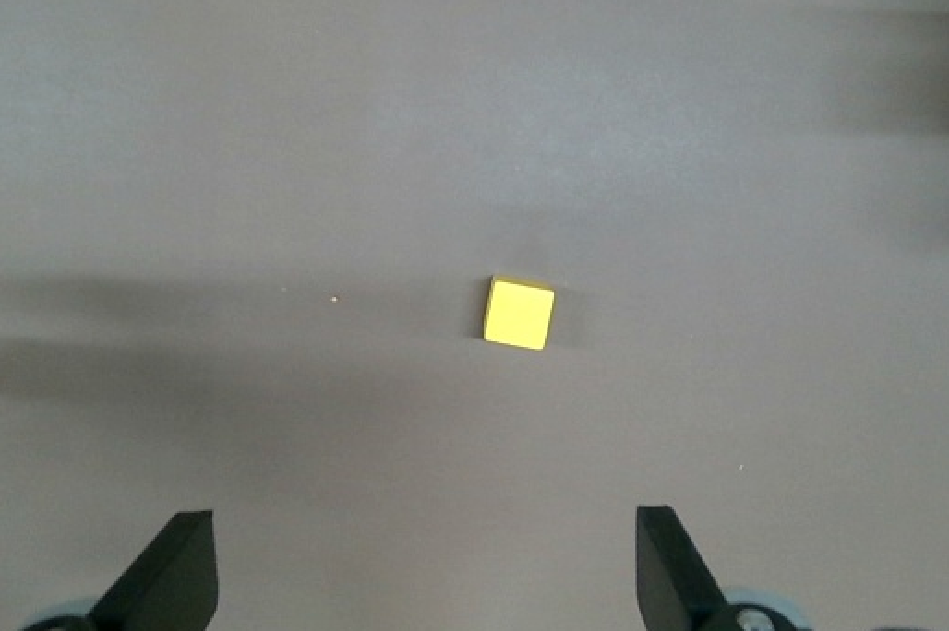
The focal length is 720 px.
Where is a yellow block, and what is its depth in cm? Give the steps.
Pixel: (519, 303)
Edge pixels: (513, 344), (524, 280)
Apparent size = √((524 - 513)² + (344 - 280)²) = 65 px
Real size ≈ 5.2 cm
Depth = focal length × real size / apparent size = 720 × 5.2 / 65 = 57.6 cm
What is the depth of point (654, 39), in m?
0.599
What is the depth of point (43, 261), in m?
0.628
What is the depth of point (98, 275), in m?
0.629
